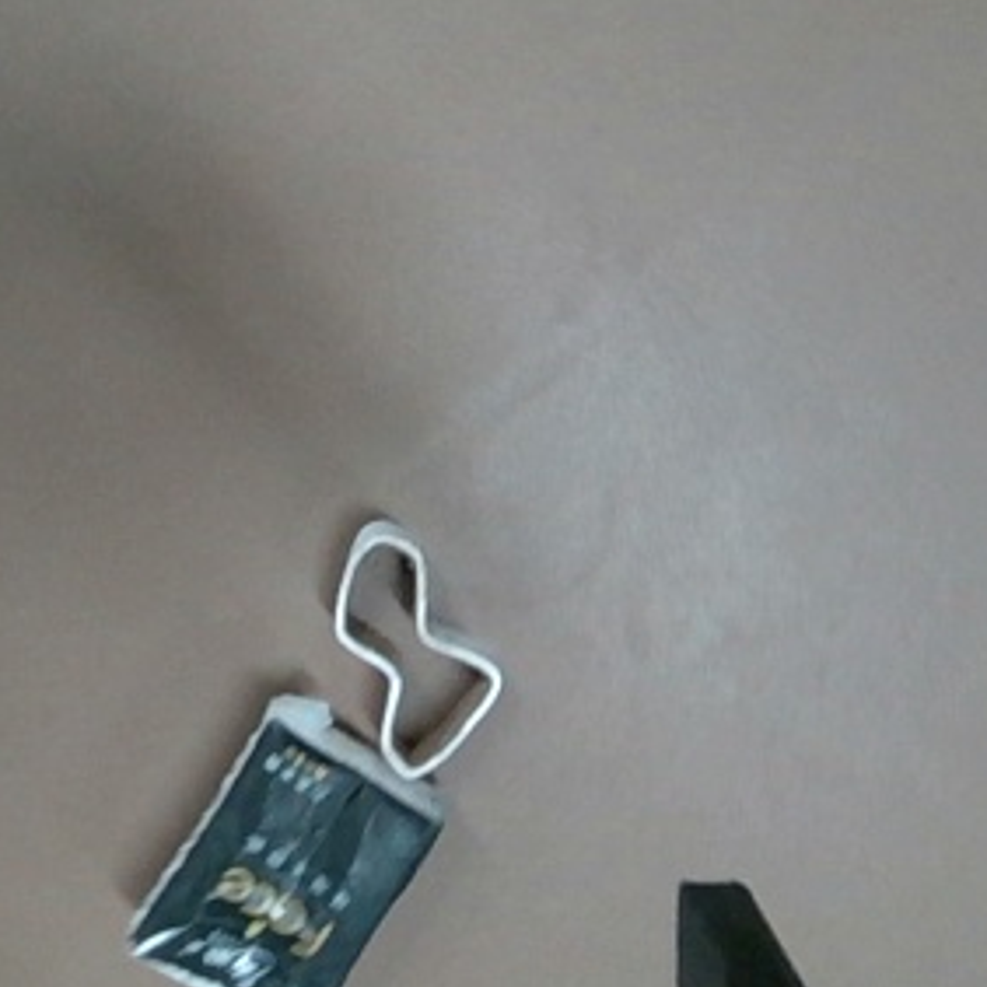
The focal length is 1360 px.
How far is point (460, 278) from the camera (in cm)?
34.6
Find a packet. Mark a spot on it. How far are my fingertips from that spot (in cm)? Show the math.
Where the fingertips would meet: at (280, 911), depth ≈ 16.4 cm
Packet: at (288, 883), depth ≈ 33.3 cm
Ahead = object depth - fingertip depth = 33.3 - 16.4 = 16.9 cm
Right of the fingertips ≈ -0.9 cm
Down from the fingertips ≈ 5.5 cm
Straight-line distance = sqrt(ahead^2 + right^2 + down^2) = sqrt(16.9^2 + (-0.9)^2 + 5.5^2) = 17.8 cm
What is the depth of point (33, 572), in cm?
35.6
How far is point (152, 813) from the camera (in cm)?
36.3
